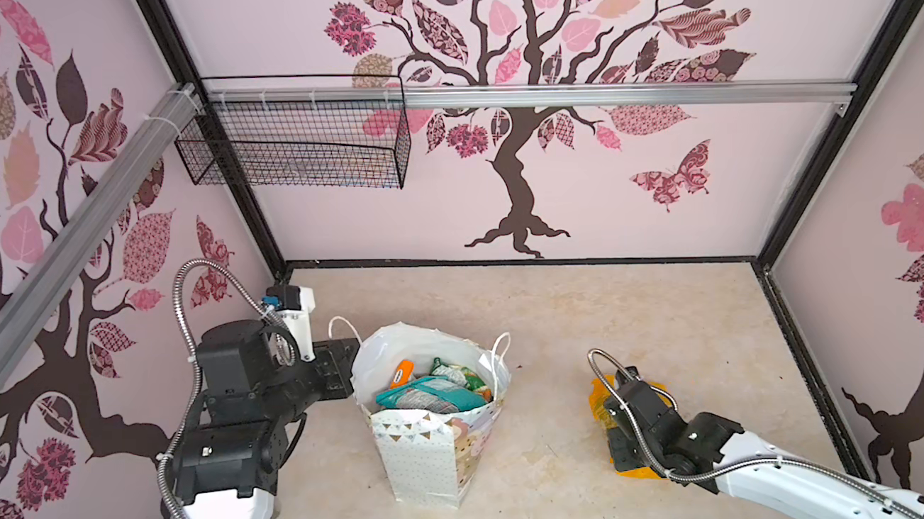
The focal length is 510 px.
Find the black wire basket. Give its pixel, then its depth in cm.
(254, 143), 122.8 cm
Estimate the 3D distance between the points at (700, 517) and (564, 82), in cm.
79.9
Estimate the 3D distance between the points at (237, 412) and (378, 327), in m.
0.30
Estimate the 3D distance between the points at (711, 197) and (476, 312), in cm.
59.4
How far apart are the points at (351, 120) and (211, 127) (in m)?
0.26
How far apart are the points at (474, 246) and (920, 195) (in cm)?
84.5
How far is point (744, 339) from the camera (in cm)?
109.9
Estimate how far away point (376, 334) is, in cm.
78.1
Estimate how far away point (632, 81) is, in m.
0.95
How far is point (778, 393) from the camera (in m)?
1.02
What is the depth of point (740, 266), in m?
1.25
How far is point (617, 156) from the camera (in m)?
1.08
